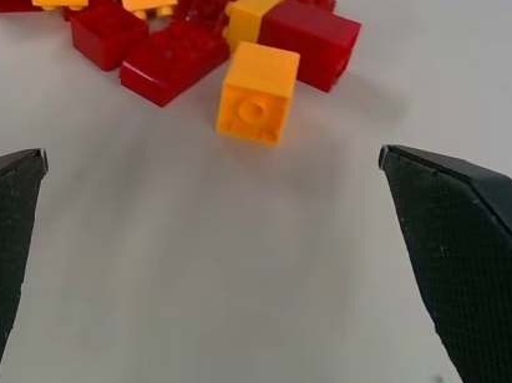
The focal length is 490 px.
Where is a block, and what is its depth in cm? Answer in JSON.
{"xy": [263, 72], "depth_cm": 22.4}
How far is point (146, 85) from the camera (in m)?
0.245
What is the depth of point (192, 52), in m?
0.255
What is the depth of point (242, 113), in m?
0.224
